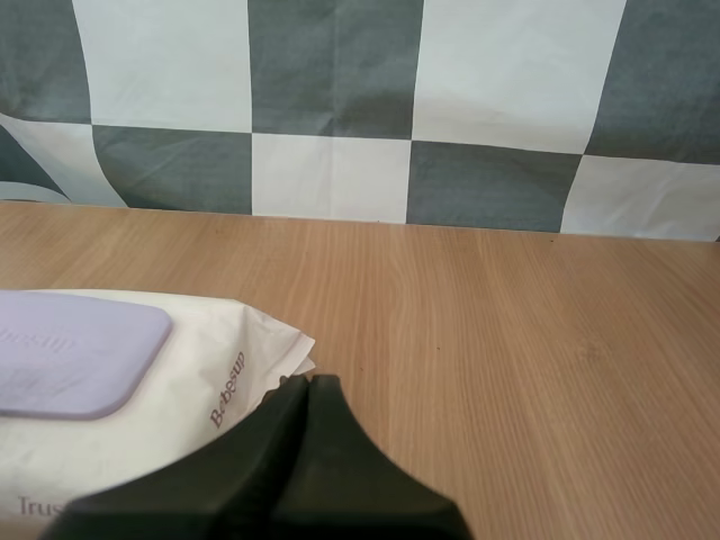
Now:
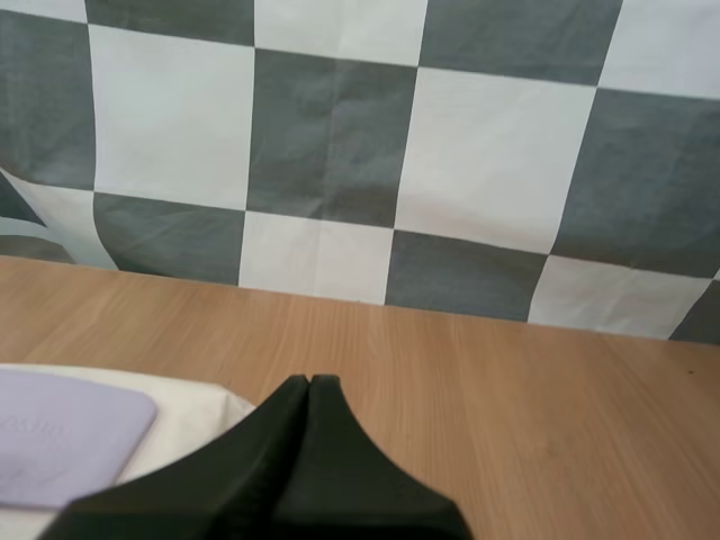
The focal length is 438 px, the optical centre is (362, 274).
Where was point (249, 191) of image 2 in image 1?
[253, 111]
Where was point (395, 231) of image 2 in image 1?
[413, 142]
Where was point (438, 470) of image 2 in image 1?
[472, 379]
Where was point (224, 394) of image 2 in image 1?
[242, 306]
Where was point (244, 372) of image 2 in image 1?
[264, 296]
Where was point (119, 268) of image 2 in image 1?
[129, 205]
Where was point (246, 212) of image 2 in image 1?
[253, 134]
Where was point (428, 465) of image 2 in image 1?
[461, 374]
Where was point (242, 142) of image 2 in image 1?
[240, 55]
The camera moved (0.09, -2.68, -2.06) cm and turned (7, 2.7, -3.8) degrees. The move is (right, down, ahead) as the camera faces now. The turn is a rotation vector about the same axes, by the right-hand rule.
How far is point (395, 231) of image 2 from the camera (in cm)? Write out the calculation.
Same point in image 1: (413, 142)
Lens distortion: small
With the camera's turn undone = (413, 142) rotated by (-7, -2.7, 3.8) degrees = (398, 202)
Shift in y = 202 - 231 = -29 px
Pixels from centre = 202 - 274 = -72 px
Depth = (focal length · move down - pixels from centre · move ahead) / shift = (438 · (-2.68) - (-72) · (-2.06)) / (-29) = (-1173.84 - 148.32) / (-29) = -1322.16 / (-29) = 45.6 cm
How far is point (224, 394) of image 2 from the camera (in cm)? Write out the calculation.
Same point in image 1: (242, 306)
Lens distortion: small
With the camera's turn undone = (242, 306) rotated by (-7, -2.7, 3.8) degrees = (214, 352)
Shift in y = 352 - 394 = -42 px
Pixels from centre = 352 - 274 = 78 px
Depth = (focal length · move down - pixels from centre · move ahead) / shift = (438 · (-2.68) - 78 · (-2.06)) / (-42) = (-1173.84 - (-160.68)) / (-42) = -1013.16 / (-42) = 24.1 cm
